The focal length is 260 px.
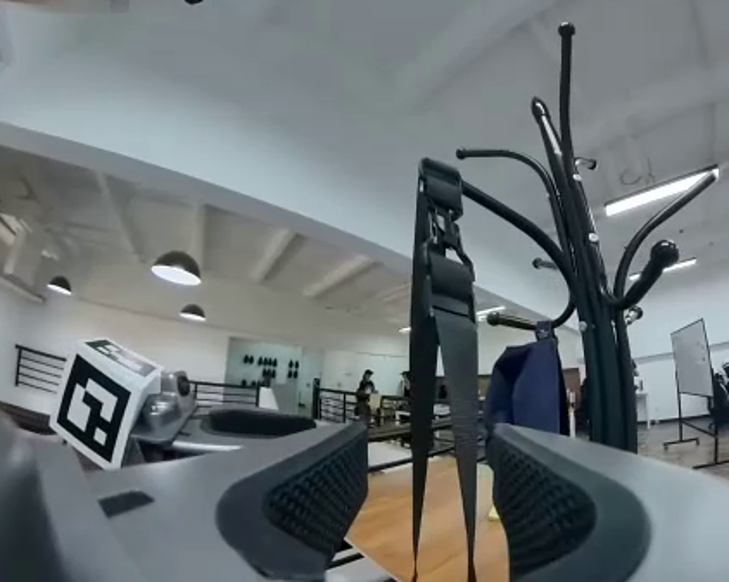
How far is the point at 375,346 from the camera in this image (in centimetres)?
659.9

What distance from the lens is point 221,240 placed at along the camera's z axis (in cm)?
472.3

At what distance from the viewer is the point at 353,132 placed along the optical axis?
6.189 feet

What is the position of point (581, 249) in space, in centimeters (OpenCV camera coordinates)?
(23.9, -5.1, 22.7)

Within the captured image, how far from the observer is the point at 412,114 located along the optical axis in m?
2.33

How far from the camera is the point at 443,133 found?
2466 mm

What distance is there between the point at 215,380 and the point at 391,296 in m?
4.58

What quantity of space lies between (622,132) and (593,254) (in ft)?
10.64

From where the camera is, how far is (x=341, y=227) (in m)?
1.57

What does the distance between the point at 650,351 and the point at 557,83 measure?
198.71 inches

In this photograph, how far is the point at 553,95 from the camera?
5.659 feet

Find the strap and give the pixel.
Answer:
(465, 410)

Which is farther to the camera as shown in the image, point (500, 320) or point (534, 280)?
point (534, 280)

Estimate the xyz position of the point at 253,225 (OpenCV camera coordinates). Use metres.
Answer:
(-1.849, -1.070, 4.276)

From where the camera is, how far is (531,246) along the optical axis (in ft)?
10.95

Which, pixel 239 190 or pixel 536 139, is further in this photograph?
pixel 536 139

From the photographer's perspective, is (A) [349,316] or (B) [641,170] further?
(A) [349,316]

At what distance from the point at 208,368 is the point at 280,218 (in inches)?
223.95
